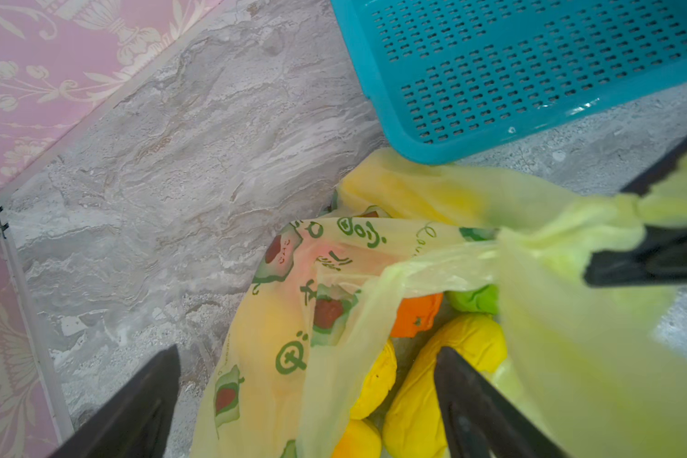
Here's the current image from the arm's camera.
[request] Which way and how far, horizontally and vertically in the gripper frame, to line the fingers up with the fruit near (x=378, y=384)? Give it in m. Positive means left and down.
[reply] (-0.054, 0.129)
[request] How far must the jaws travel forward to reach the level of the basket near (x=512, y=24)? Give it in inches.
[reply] 11.6
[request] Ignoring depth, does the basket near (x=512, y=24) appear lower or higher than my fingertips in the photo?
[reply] higher
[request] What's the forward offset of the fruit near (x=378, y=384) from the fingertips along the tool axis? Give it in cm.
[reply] 7.7
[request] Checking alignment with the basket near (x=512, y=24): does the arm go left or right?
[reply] right
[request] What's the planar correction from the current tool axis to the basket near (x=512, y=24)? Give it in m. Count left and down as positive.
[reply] (-0.220, -0.086)
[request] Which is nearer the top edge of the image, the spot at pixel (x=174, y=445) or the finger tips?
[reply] the finger tips
